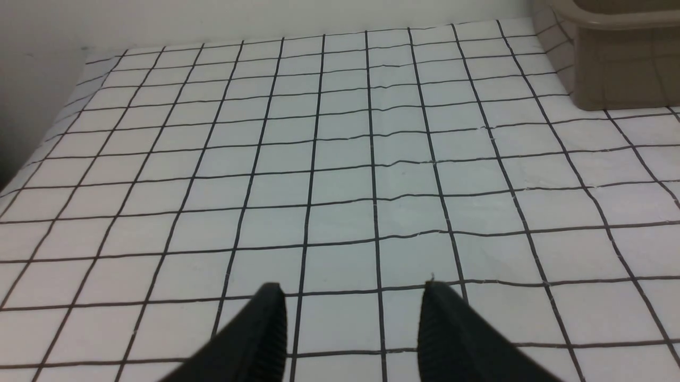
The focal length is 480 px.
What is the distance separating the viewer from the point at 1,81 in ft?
1.987

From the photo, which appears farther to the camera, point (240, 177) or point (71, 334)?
point (240, 177)

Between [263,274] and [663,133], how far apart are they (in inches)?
12.61

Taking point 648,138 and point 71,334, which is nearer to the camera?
point 71,334

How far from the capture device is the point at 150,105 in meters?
0.480

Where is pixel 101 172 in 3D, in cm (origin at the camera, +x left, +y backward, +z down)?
(20.1, -40.4, -2.1)

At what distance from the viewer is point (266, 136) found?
42.1cm

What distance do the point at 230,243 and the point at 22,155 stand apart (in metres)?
0.530

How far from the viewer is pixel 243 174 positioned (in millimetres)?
384

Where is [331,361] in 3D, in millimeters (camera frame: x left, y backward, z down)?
(6, -257, 88)

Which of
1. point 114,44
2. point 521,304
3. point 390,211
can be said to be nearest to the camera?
point 521,304

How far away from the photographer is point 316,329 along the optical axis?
27.2 cm

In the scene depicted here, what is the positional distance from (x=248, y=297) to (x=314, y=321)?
0.046 m

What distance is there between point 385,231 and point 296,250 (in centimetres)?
6.1

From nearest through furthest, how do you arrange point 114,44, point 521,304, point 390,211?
point 521,304
point 390,211
point 114,44

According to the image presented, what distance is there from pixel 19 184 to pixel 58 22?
9.92 inches

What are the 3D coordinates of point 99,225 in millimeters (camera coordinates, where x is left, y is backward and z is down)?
(178, -354, 21)

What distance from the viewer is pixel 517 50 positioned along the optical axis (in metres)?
0.491

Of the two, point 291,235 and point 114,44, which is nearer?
point 291,235

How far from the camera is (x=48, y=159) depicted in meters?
0.426

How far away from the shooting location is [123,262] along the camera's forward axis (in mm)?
324

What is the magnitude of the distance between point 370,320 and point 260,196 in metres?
0.138

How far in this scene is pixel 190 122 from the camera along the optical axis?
448mm
